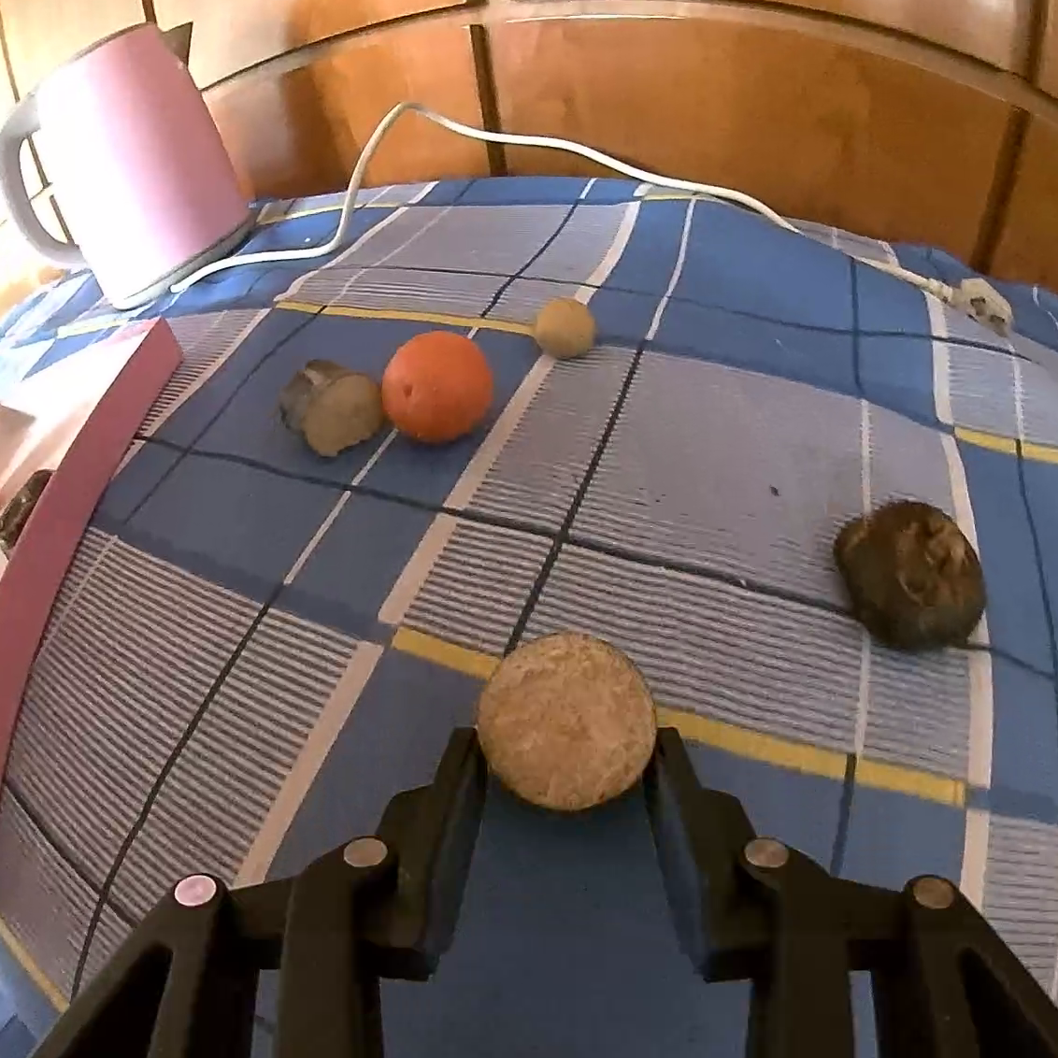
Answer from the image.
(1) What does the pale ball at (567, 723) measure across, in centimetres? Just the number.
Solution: 3.8
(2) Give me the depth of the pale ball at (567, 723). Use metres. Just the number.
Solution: 0.116
